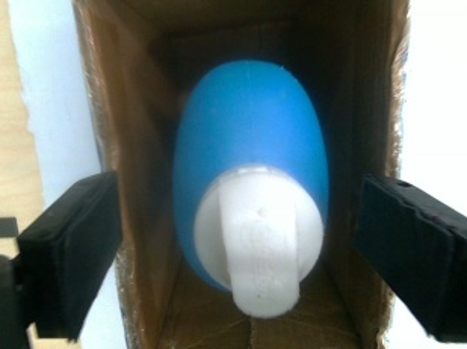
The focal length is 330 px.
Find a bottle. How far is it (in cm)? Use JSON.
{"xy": [260, 111], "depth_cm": 10.0}
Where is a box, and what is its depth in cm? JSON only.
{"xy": [342, 56], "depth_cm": 13.6}
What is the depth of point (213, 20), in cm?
20.6
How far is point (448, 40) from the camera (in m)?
0.243
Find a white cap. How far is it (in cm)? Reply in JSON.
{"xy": [257, 222], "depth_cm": 7.3}
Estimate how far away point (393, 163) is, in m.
0.098
